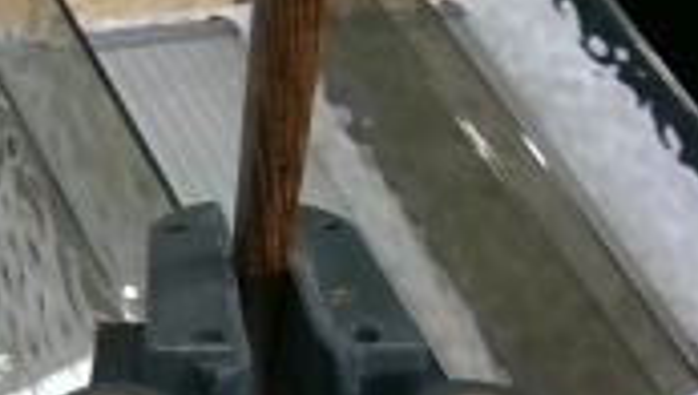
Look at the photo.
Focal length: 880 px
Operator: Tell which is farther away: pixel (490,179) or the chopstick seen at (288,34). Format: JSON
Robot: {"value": "pixel (490,179)"}
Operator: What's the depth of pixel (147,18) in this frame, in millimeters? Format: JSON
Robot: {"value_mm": 405}
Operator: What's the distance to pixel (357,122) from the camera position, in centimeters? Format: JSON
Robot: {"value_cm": 41.5}
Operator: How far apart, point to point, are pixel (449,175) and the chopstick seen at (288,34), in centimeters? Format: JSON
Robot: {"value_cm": 30.8}
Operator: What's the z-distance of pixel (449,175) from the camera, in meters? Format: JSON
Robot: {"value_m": 0.383}
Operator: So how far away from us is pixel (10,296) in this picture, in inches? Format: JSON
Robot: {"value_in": 10.6}
